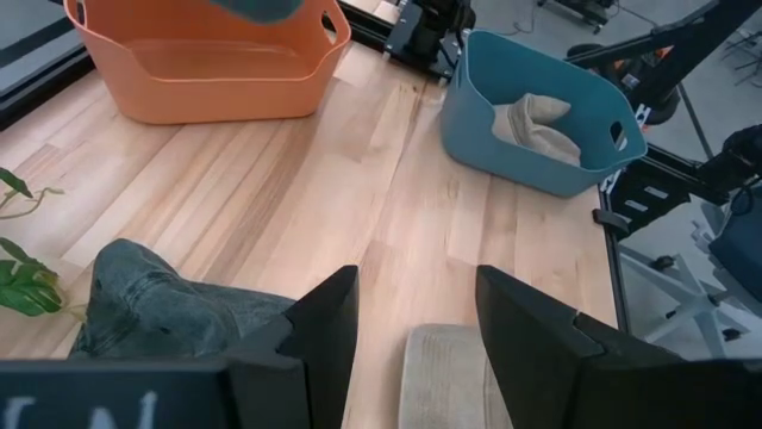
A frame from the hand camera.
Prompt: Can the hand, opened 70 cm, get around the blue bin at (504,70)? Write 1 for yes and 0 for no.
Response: 1

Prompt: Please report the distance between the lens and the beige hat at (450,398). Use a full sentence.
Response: From the viewpoint of this photo, the beige hat at (450,398) is 32.9 cm away.

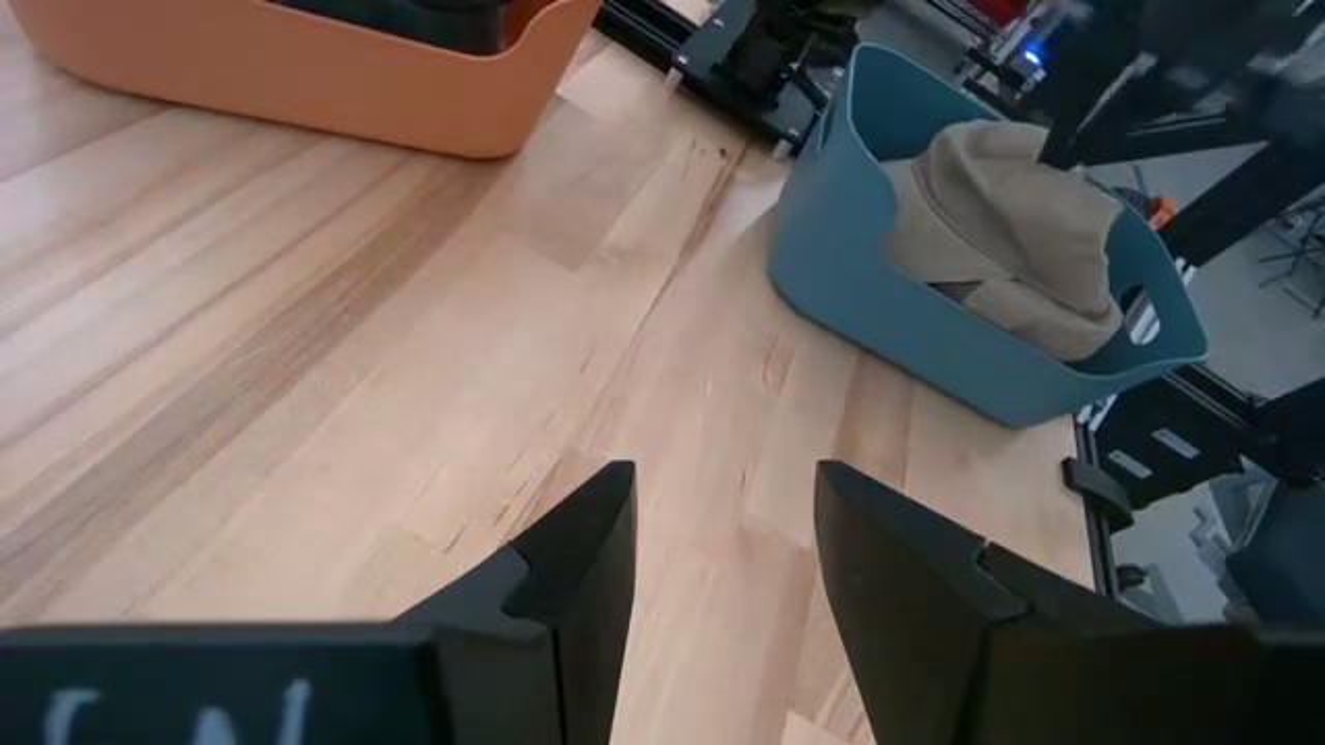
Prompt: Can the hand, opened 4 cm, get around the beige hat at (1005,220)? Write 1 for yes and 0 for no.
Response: 0

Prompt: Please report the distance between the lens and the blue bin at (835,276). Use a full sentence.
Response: From the viewpoint of this photo, the blue bin at (835,276) is 41.4 cm away.

